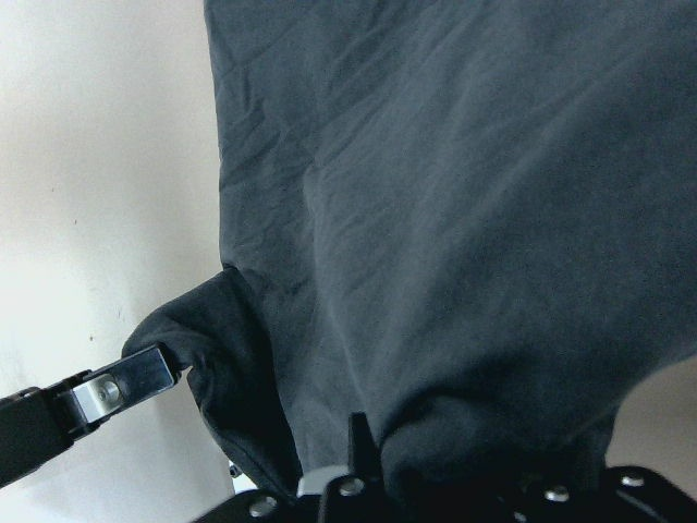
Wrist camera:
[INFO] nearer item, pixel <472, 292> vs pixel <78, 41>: pixel <472, 292>
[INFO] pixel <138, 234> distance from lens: 42cm
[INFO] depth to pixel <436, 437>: 19cm
